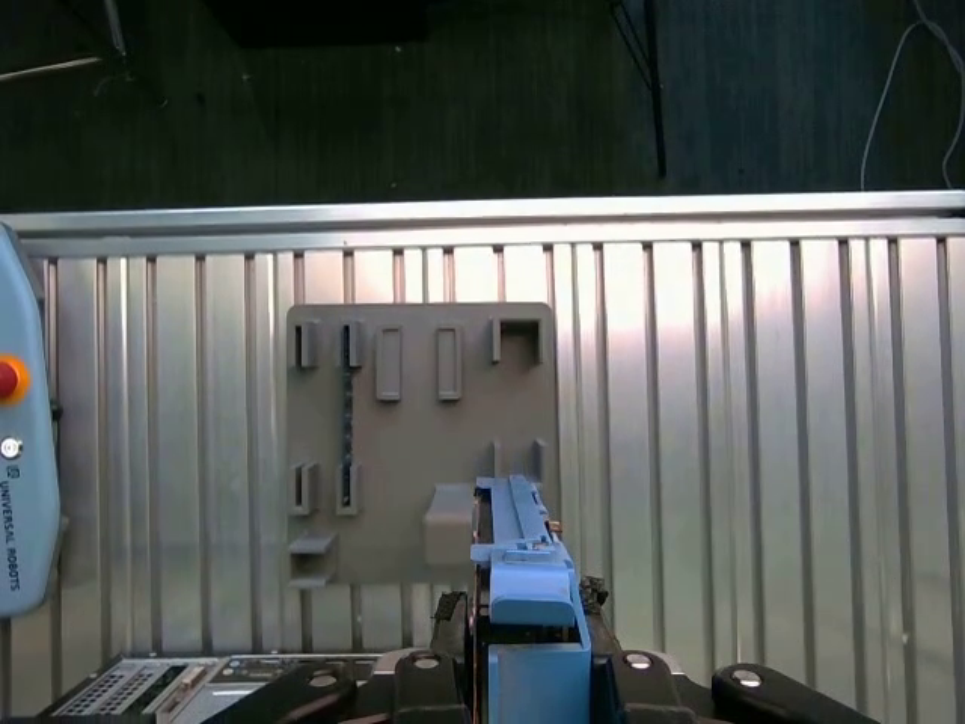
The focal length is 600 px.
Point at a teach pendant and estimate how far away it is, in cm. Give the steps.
Position in the image: (23, 454)
Edges: (31, 267), (31, 610)
Size in pixels = 610 − 267 = 343 px
Real size ≈ 25.3 cm
Distance from the camera = focal length × real size ÷ size in pixels = 600 × 25.3 ÷ 343 = 44.3 cm
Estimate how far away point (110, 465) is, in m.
0.467
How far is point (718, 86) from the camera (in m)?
1.315
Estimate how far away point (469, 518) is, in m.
0.328
